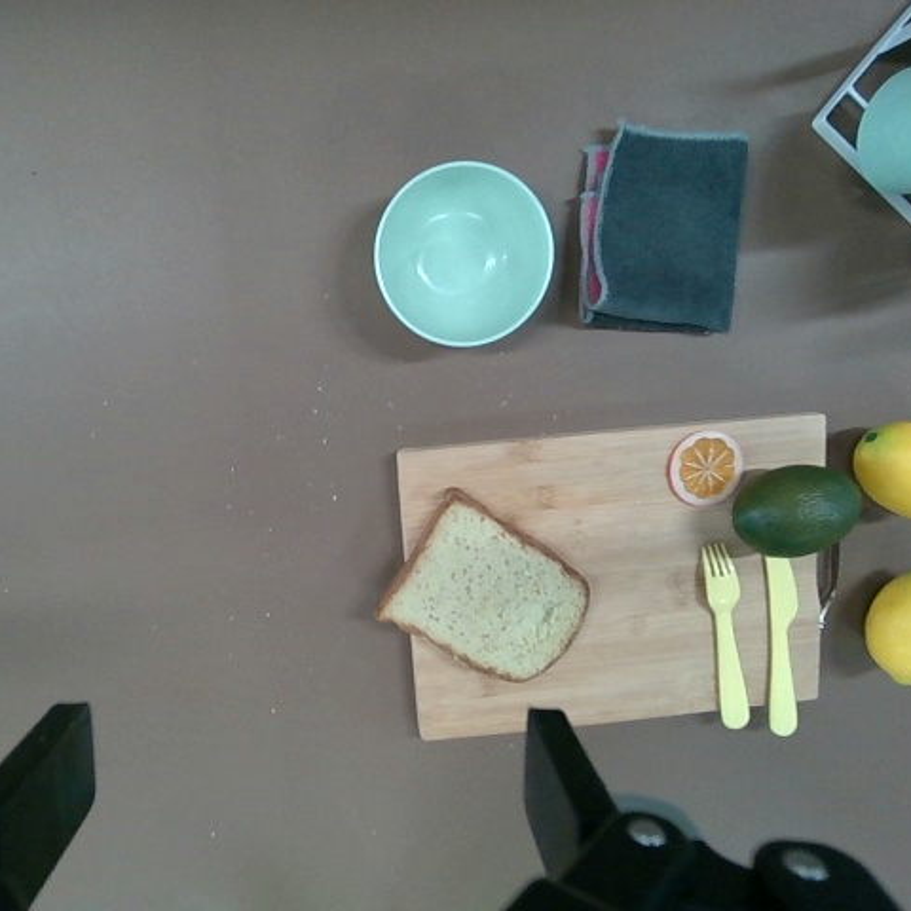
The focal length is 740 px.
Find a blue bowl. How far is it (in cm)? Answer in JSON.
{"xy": [464, 251], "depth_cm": 52.4}
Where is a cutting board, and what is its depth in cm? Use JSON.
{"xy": [591, 494], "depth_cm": 56.1}
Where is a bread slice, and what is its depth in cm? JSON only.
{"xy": [484, 589], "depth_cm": 55.2}
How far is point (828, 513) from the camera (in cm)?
50.3
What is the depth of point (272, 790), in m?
0.612
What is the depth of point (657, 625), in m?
0.581
